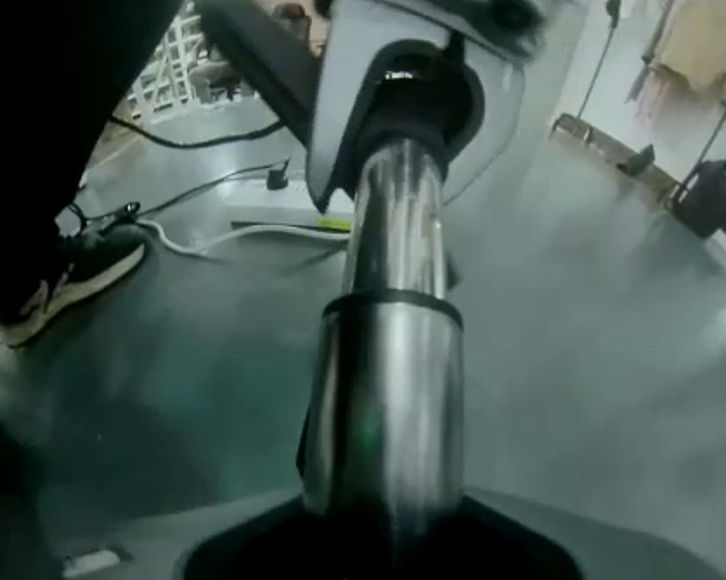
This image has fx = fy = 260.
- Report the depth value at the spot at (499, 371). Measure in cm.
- around 23.6 cm
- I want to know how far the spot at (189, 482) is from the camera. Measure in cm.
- around 15.6 cm
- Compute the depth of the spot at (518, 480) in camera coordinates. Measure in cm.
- around 16.0 cm
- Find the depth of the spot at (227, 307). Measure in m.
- around 0.280 m
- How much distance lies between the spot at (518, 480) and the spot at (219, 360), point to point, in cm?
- around 30.1 cm
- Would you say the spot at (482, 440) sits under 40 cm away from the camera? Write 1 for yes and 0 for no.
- 1
